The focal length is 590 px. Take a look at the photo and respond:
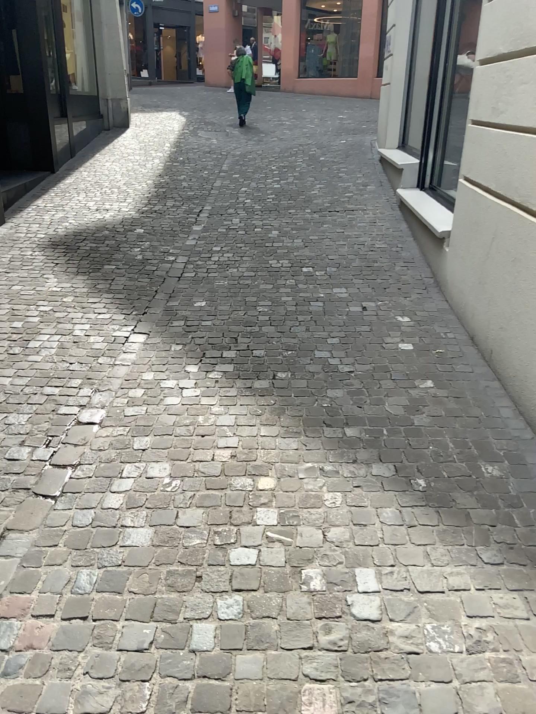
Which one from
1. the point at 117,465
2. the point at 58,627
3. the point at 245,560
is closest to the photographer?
the point at 58,627

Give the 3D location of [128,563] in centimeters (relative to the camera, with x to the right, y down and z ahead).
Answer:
(-47, 73, 203)

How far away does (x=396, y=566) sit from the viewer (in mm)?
2014

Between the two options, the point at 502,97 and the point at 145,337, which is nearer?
the point at 502,97

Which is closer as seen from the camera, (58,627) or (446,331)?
(58,627)

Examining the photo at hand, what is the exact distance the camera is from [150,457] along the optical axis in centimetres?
262

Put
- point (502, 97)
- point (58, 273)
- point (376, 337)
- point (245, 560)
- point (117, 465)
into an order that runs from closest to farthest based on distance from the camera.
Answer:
point (245, 560) < point (117, 465) < point (502, 97) < point (376, 337) < point (58, 273)

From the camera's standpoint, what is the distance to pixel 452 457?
261cm

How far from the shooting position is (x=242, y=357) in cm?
359

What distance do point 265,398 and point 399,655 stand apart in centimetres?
159

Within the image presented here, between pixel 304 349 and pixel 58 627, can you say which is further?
pixel 304 349

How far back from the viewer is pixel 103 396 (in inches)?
124

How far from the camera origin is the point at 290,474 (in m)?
2.51

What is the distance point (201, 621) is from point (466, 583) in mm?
864

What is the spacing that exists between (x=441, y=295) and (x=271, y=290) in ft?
4.25

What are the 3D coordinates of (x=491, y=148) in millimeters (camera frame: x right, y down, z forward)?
(1299, -1167, 3436)

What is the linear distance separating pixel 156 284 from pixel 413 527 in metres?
3.16

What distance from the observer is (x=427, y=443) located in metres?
2.72

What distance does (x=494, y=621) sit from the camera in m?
1.80

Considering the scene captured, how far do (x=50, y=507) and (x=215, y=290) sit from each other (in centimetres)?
262

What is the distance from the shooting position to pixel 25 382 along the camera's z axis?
3242mm

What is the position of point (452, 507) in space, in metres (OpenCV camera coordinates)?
(0.72, 0.62, 2.30)

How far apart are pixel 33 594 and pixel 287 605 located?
819 millimetres
